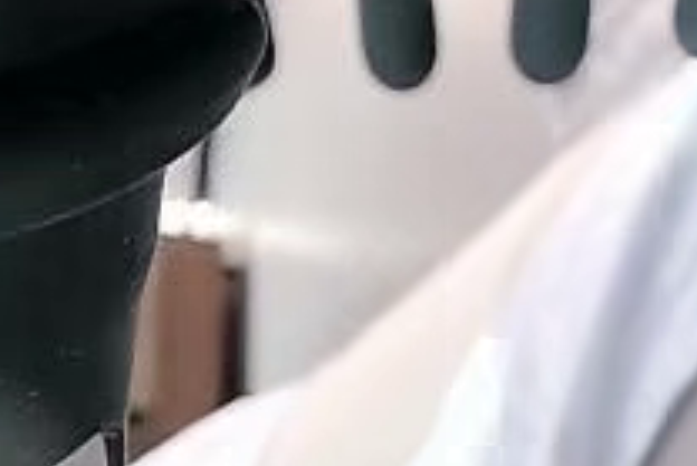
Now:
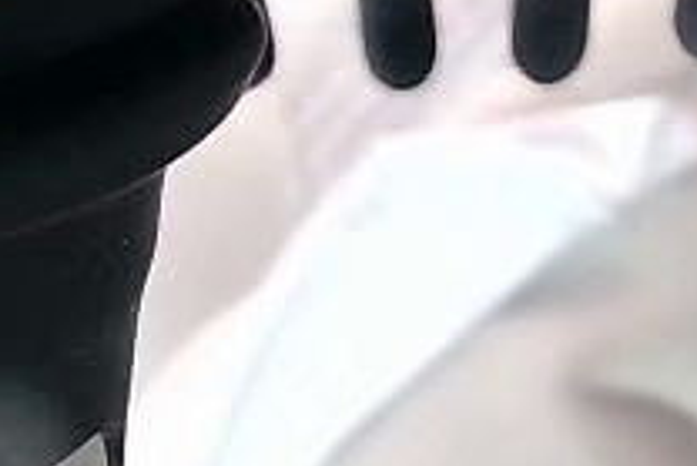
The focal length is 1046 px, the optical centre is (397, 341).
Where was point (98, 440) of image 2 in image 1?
on the gripper
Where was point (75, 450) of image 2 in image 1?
on the gripper
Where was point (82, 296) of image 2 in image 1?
on the gripper
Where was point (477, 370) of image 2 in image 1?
out of view
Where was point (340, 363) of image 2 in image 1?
out of view
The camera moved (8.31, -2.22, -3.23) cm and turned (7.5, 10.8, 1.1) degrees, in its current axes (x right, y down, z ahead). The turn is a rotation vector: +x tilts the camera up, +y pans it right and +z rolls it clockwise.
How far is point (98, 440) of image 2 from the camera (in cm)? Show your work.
In image 1: it moves with the camera, so can't triangulate
Estimated depth ≈ 6.6 cm
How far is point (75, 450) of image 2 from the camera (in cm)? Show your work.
In image 1: it moves with the camera, so can't triangulate
Estimated depth ≈ 6.4 cm
